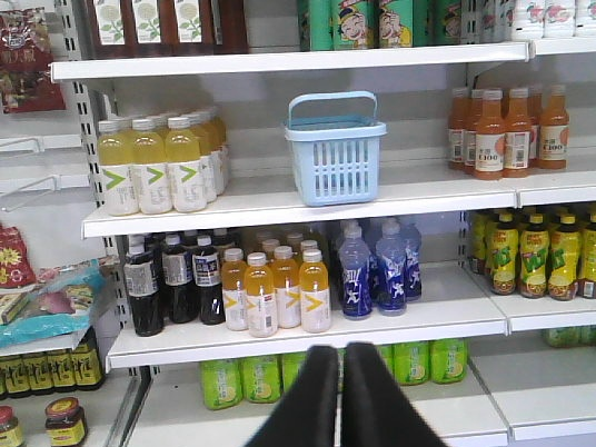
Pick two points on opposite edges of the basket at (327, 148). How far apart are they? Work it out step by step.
Real size ≈ 16.9 cm
Edges: (291, 151), (378, 146)
Apparent size = √((378 - 291)² + (151 - 146)²) = 87 px
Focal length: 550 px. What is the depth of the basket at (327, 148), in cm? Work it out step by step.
Depth = focal length × real size / apparent size = 550 × 16.9 / 87 = 106.8 cm
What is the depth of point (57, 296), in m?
1.230
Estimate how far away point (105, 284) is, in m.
1.361
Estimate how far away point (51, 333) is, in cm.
112.6
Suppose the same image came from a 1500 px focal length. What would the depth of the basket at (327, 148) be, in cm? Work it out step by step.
Depth = focal length × real size / apparent size = 1500 × 16.9 / 87 = 291.4 cm
